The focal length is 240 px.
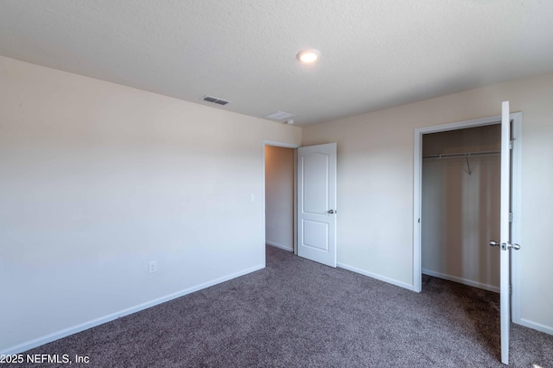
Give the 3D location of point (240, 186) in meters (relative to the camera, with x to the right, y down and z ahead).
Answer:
(-0.53, 0.04, 3.51)

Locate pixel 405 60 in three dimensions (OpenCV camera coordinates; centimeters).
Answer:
(105, -101, 191)

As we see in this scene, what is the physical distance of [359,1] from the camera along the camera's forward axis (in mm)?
1299

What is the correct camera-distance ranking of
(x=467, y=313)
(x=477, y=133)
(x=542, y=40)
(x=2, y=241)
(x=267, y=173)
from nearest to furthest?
(x=542, y=40) → (x=2, y=241) → (x=467, y=313) → (x=477, y=133) → (x=267, y=173)

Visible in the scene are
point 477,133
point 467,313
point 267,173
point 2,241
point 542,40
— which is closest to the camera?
point 542,40

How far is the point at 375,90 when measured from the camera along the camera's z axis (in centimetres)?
256

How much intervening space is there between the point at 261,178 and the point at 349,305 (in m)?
2.11

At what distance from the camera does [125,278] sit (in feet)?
8.23

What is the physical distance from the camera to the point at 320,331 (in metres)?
2.20

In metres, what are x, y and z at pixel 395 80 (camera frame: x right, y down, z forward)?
(1.17, -1.01, 2.29)

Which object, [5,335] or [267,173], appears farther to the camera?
[267,173]

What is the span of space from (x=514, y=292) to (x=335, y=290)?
175cm

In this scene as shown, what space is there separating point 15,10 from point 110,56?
532 mm

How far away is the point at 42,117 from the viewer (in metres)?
2.07

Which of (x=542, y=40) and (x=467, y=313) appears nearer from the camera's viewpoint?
(x=542, y=40)

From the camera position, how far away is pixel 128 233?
2523 millimetres

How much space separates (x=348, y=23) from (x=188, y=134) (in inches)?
85.6

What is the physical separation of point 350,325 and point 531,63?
278 cm

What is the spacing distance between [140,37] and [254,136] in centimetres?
213

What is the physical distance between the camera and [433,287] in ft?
10.1

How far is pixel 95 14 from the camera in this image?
1.43m

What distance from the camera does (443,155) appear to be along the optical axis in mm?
3236

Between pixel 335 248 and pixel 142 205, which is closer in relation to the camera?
pixel 142 205
